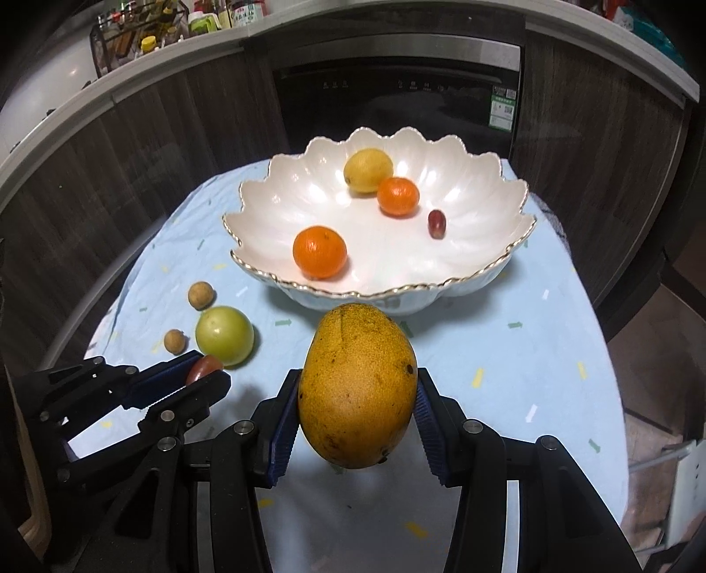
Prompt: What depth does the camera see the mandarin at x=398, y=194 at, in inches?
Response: 10.1 inches

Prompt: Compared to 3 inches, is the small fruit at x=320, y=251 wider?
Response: Nope

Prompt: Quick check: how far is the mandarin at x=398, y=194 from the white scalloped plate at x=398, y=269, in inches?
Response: 3.3 inches

